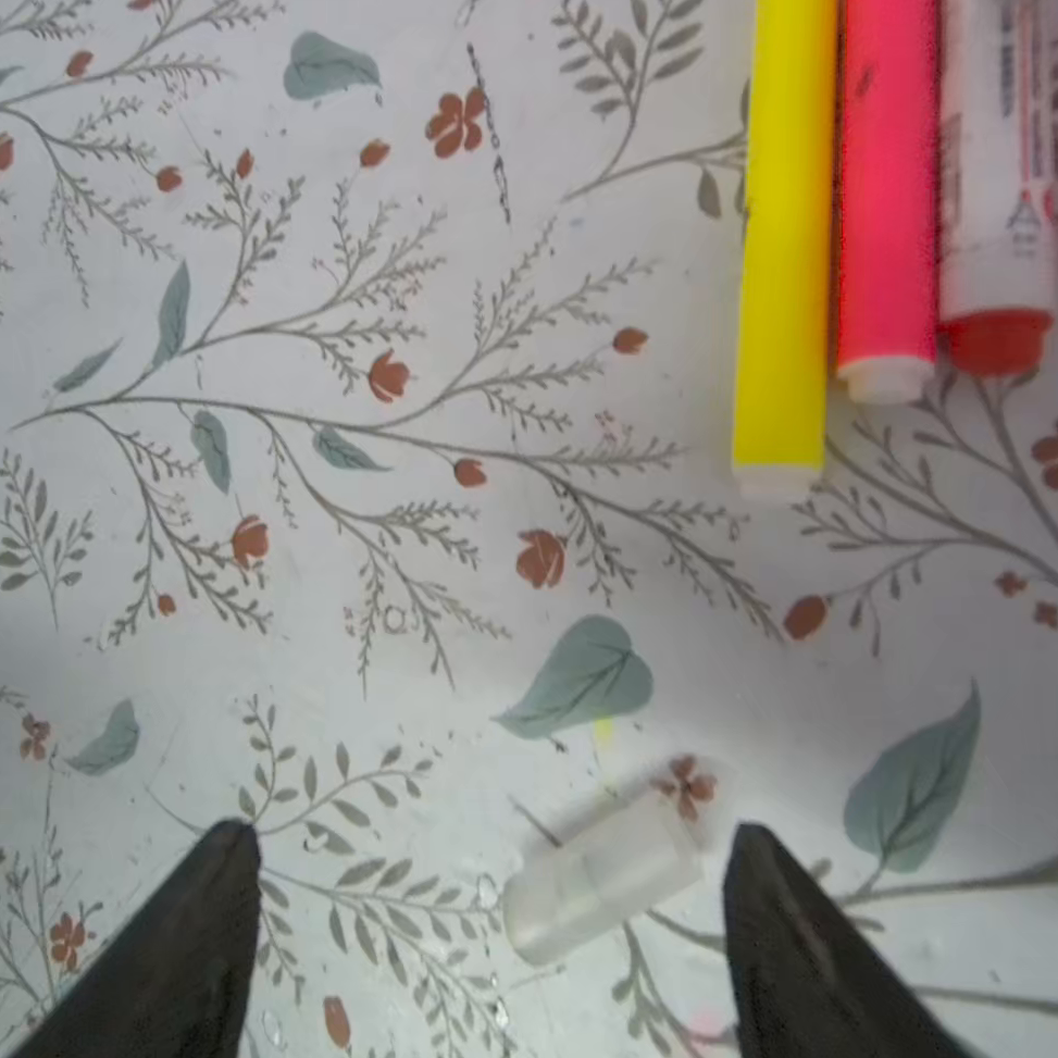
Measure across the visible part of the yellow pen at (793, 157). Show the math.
True size ≈ 1.6 cm
Endpoints: (747, 155), (836, 159)
Size in the image = √((836 - 747)² + (159 - 155)²) = 89 px
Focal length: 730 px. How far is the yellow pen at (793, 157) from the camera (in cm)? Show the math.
Distance = focal length × true size / size in the image = 730 × 1.6 / 89 = 13.1 cm
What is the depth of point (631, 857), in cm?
14.1
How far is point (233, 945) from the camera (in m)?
0.087
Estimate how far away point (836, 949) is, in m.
0.071
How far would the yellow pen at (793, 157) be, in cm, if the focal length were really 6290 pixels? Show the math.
Distance = focal length × true size / size in the image = 6290 × 1.6 / 89 = 113.1 cm
